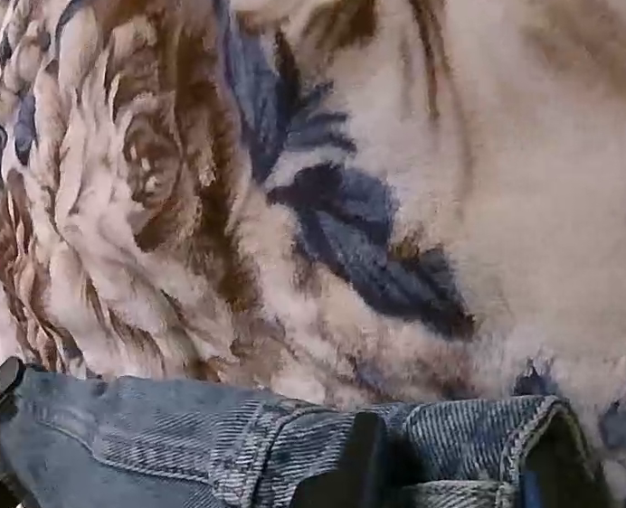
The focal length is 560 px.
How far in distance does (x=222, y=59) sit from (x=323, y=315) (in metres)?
0.075

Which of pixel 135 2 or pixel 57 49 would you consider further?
pixel 57 49

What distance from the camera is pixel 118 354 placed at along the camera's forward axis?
0.724 feet

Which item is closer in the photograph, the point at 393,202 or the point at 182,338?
the point at 393,202

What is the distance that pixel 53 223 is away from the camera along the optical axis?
0.237m

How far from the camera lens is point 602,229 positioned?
0.293 feet

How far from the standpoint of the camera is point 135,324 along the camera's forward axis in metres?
0.204

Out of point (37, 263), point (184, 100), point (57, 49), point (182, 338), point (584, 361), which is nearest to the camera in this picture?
point (584, 361)

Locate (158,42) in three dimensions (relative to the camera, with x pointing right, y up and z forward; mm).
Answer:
(-52, 67, 164)

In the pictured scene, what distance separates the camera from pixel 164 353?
0.641 ft

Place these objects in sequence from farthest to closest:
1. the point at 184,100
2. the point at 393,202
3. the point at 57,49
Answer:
the point at 57,49
the point at 184,100
the point at 393,202

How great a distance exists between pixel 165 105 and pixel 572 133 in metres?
0.123

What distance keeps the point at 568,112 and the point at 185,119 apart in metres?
0.111

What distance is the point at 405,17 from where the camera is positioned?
0.107 meters

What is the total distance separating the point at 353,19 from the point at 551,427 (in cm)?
9.6

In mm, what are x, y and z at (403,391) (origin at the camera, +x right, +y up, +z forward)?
(21, -33, 128)

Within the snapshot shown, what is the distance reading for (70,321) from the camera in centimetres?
24.6

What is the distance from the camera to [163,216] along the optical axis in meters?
0.176

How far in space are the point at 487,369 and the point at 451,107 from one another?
0.183 feet

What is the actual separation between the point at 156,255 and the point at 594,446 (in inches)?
5.70

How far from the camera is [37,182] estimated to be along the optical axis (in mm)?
246

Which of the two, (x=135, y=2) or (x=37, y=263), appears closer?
(x=135, y=2)

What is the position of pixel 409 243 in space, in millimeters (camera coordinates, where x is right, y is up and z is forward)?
(21, 2, 118)
